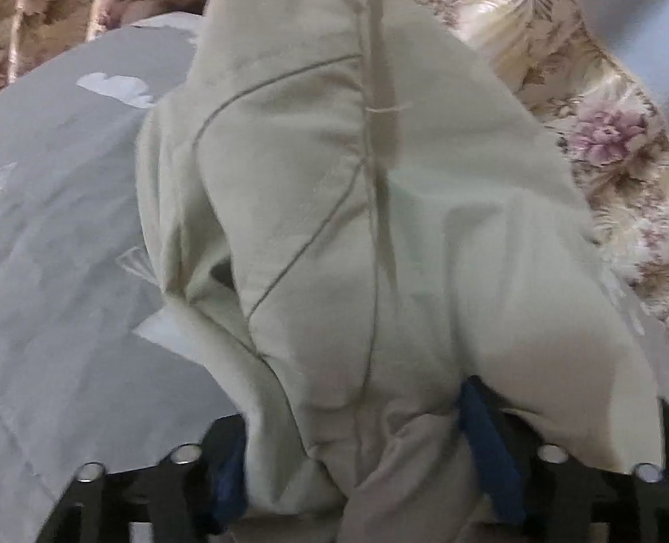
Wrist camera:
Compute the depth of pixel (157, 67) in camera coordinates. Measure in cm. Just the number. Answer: 21.6
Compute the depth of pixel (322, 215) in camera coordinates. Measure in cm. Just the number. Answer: 9.2
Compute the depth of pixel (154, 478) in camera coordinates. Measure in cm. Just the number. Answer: 6.2
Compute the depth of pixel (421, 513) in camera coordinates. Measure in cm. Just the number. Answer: 8.7
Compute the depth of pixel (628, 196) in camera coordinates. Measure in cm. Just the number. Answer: 46.1
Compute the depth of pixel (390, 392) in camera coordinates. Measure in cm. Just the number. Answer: 10.3
